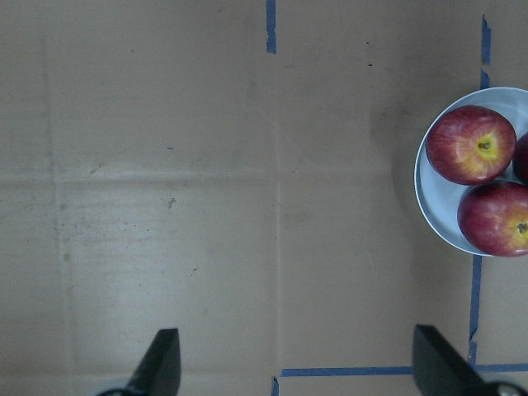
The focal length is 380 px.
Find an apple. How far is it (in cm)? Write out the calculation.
Location: (470, 144)
Endpoints: (442, 116), (500, 173)
Size in the image = √((500 - 442)² + (173 - 116)²) = 81 px
Actual size ≈ 7.7 cm
Depth = focal length × actual size / size in the image = 380 × 7.7 / 81 = 36.1 cm
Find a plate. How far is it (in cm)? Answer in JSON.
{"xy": [439, 195], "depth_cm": 42.4}
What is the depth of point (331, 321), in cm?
45.2
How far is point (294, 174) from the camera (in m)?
0.433
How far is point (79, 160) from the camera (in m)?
0.430
